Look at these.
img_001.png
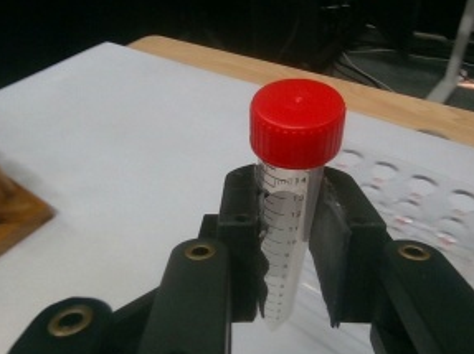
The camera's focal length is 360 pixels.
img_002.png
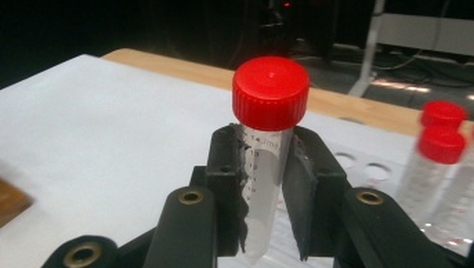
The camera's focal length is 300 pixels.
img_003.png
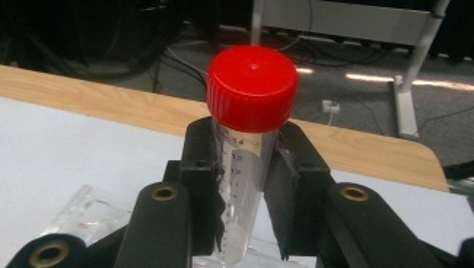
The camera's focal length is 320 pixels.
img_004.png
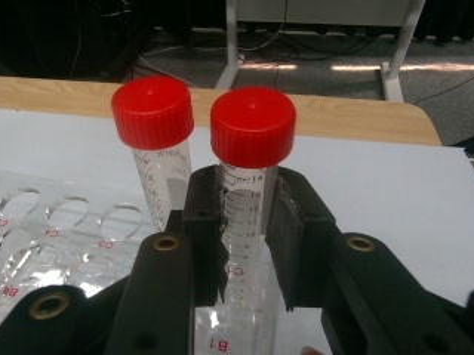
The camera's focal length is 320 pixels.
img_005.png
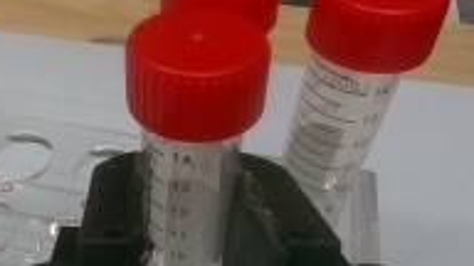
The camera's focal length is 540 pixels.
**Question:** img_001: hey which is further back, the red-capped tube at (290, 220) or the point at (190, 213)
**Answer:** The point at (190, 213)

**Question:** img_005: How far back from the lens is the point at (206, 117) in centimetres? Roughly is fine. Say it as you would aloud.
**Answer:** Six centimetres

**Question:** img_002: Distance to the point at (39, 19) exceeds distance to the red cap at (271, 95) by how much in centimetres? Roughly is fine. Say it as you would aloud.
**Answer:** One hundred two centimetres

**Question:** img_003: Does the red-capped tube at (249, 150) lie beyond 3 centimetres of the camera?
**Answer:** Yes

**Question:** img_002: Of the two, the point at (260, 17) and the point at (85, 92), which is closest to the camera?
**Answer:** The point at (85, 92)

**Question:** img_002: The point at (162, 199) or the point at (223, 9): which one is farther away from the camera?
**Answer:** The point at (223, 9)

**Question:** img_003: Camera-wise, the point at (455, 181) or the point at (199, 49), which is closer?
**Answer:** The point at (455, 181)

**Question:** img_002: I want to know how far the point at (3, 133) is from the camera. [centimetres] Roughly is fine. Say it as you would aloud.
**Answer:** Forty-one centimetres

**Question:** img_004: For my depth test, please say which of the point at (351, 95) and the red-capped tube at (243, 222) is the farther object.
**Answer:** The point at (351, 95)

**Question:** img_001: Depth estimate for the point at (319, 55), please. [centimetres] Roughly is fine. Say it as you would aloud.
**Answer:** One hundred seventy-one centimetres

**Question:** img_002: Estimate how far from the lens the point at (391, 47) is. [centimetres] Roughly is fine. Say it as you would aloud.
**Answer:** One hundred ninety-seven centimetres

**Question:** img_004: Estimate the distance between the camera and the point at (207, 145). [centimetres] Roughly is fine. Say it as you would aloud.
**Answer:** Twenty-seven centimetres

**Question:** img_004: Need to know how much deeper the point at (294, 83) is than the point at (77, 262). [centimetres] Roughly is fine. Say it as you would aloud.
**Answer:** One hundred forty-five centimetres

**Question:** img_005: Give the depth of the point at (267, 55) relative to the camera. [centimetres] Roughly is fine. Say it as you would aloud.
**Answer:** Six centimetres

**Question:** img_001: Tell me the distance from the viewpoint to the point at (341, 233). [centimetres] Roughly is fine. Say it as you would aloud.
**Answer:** Seven centimetres

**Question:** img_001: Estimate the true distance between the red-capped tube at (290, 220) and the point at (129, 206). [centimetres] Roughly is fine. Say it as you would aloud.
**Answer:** Twenty-seven centimetres

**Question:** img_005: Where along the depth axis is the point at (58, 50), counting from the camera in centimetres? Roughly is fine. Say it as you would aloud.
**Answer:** Twenty-nine centimetres

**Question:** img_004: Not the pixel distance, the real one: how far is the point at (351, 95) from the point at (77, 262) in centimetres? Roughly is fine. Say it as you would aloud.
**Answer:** One hundred fifty-three centimetres

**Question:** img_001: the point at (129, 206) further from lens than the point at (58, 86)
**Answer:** No

